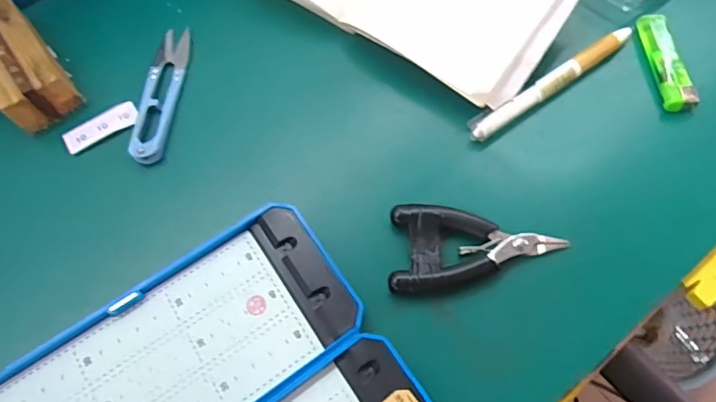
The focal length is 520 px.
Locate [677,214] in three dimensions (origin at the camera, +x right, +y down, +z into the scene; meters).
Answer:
(0.179, 0.007, 0.287)

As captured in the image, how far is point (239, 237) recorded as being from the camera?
299 mm

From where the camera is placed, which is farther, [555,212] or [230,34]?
[230,34]

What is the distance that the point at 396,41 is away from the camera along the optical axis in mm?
330

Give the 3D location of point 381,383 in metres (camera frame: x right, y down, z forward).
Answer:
(0.012, 0.090, 0.261)

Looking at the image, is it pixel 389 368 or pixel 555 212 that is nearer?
pixel 389 368

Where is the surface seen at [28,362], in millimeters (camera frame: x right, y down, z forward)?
(-171, 83, 279)

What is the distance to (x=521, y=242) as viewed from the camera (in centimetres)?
28.6

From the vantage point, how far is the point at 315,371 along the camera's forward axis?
0.877 ft

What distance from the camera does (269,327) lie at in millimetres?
276

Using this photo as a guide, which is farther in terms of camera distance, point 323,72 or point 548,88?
point 323,72

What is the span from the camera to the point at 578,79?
0.340m

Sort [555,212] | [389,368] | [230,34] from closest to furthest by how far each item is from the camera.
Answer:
[389,368] → [555,212] → [230,34]

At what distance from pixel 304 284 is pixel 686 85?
0.265 metres

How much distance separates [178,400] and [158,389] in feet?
0.040

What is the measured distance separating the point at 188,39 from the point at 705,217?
341mm

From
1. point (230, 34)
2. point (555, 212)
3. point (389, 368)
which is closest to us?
point (389, 368)

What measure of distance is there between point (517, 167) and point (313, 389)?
174 millimetres

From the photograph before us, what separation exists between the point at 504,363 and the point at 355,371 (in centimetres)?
7.9

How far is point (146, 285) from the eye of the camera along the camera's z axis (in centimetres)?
28.8

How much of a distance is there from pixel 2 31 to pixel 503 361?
359 mm

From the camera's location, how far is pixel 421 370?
0.265 meters

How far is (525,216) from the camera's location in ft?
0.981
